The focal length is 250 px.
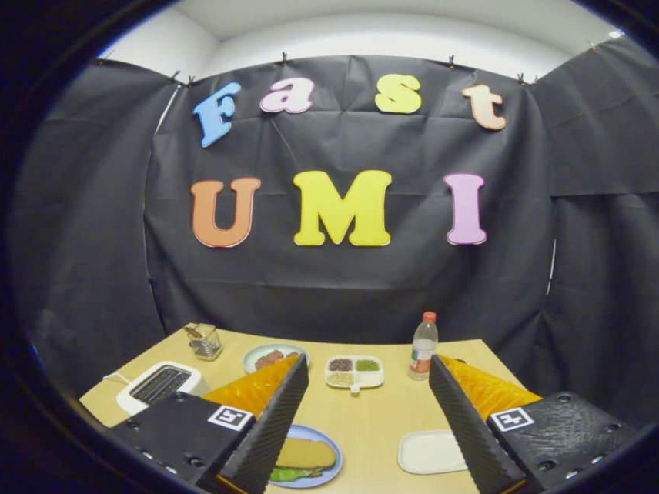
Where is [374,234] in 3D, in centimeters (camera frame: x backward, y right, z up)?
(-85.1, 15.5, 5.1)

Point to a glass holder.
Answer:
(205, 342)

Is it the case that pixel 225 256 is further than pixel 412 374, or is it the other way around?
pixel 225 256

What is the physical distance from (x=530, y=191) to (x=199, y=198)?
1.335 meters

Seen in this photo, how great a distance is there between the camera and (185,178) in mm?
911

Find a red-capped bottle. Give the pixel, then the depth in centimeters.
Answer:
[423,346], 50.9 centimeters

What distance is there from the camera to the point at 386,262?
0.853m

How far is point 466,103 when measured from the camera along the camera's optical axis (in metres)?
0.722

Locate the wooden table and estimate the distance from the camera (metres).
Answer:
(372, 431), 0.366 metres

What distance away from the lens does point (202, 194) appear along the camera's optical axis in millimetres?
914

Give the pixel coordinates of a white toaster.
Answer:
(158,385)

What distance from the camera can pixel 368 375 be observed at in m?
0.570

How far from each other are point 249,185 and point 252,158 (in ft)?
0.409

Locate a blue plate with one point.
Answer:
[334, 470]

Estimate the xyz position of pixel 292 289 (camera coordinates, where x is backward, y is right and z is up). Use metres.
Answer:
(-0.902, -0.139, -0.179)

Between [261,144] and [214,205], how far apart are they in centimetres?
33.0

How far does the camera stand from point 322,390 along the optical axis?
0.534 m

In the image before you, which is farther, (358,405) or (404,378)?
(404,378)

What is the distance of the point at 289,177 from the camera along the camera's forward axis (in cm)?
87.0

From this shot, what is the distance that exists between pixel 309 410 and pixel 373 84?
123.6cm

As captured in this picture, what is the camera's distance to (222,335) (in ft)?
2.635

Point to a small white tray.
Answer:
(430,452)

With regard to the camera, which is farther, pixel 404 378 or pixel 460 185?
pixel 460 185
